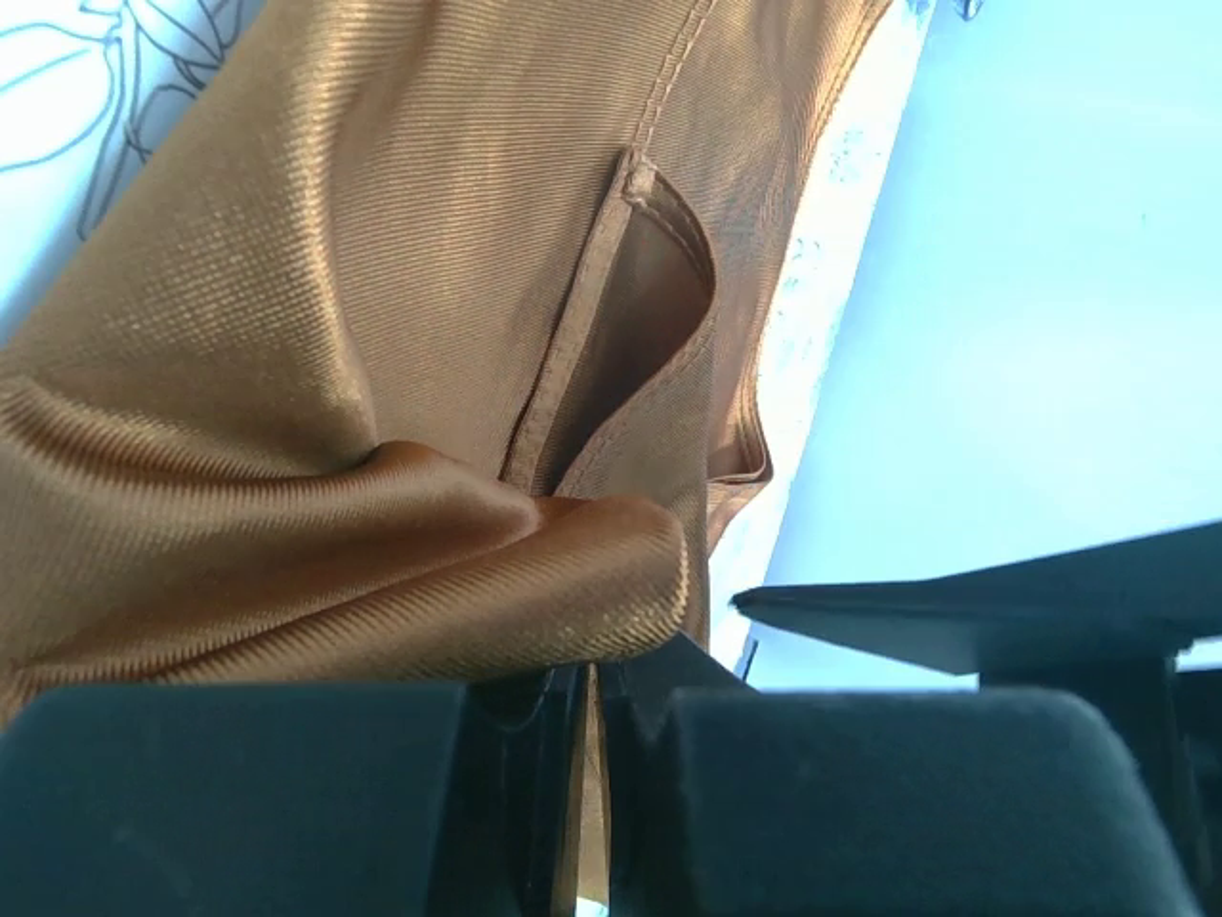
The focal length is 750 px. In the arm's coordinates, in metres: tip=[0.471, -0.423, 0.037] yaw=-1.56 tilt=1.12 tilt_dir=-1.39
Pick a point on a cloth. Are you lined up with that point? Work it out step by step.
Cloth: pixel (379, 396)
Going straight down, the gripper lands at: (515, 527)
Error right in the image ≈ -0.027 m
Error up in the image ≈ 0.051 m
Image right, in the arm's axes = (cos(yaw), sin(yaw)) = (cos(-1.56), sin(-1.56)) = (0.011, -1.000)
Image up, in the arm's axes = (-sin(yaw), cos(yaw)) = (1.000, 0.011)
Move = error right * image right + error up * image up = -0.027 * (0.011, -1.000) + 0.051 * (1.000, 0.011) = (0.051, 0.028) m
Target = tip + move = (0.471, -0.423) + (0.051, 0.028) = (0.522, -0.395) m
Length of the move = sqrt(0.051^2 + 0.028^2) = 0.058 m
Lined up (within 0.02 m)? 0.058 >= 0.02, so no
